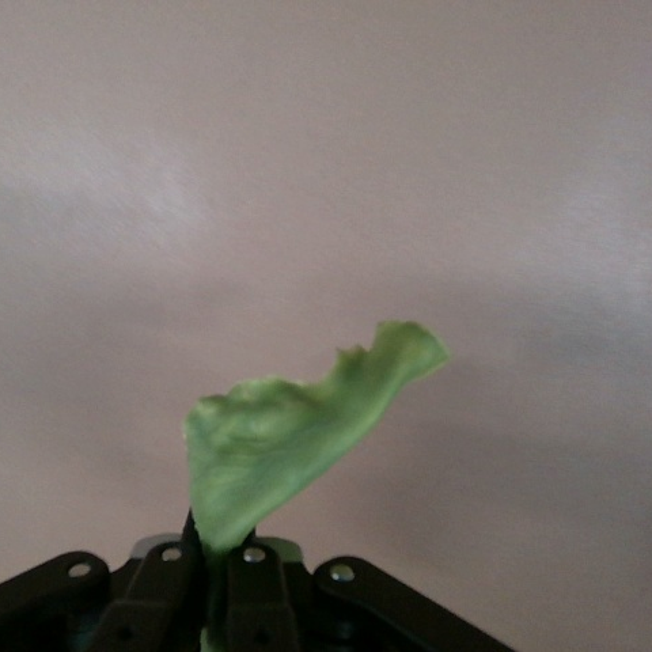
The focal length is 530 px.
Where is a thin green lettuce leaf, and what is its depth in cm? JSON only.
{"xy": [261, 440], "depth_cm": 12.5}
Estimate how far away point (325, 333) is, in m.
0.281
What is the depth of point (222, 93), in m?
0.268
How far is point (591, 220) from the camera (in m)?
0.256
